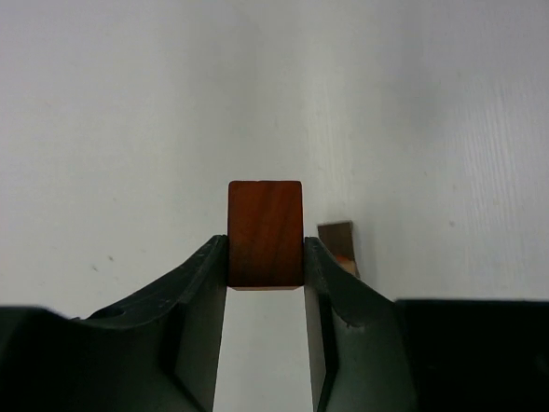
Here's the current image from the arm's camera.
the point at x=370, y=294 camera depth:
8.8 cm
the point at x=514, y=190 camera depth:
32.5 cm
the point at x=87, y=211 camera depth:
48.9 cm
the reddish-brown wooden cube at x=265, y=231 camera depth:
14.8 cm
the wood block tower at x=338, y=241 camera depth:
34.9 cm
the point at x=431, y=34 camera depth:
36.4 cm
